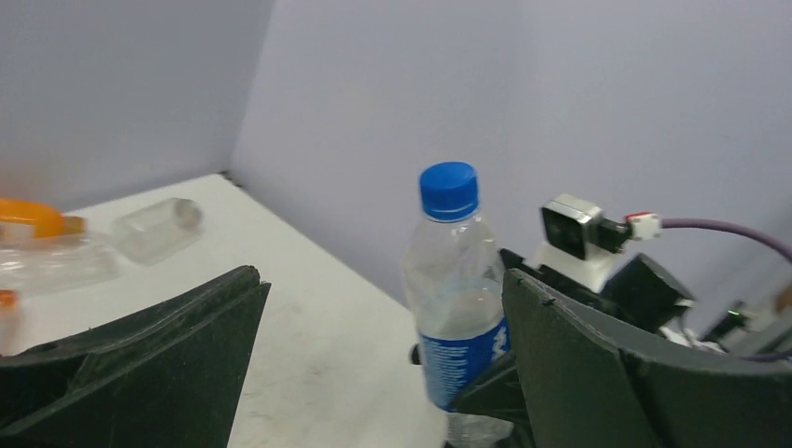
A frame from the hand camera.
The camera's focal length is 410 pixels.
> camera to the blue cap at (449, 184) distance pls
199 mm.
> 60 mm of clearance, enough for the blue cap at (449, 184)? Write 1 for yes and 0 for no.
1
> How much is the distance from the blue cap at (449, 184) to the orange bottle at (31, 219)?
631 mm.
